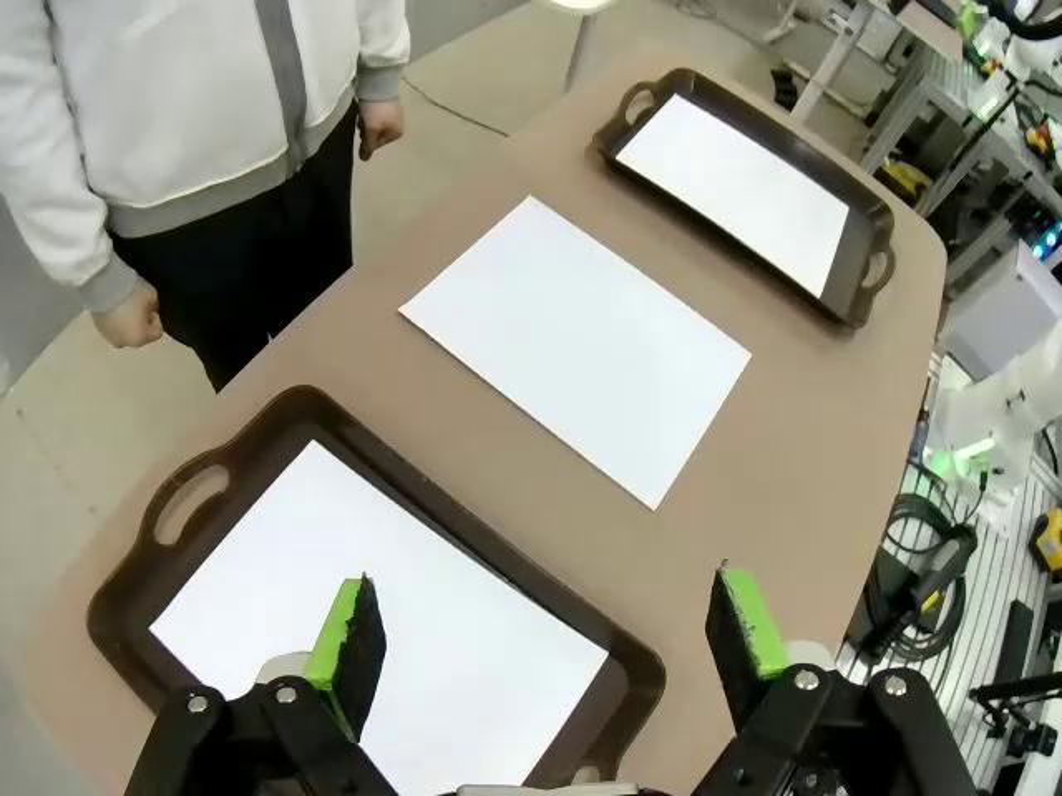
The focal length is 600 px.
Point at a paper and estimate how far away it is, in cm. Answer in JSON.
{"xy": [558, 322], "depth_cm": 57.2}
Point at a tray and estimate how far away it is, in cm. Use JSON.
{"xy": [618, 703], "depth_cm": 43.2}
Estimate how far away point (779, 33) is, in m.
2.610
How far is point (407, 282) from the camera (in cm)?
56.2
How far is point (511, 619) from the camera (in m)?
0.446
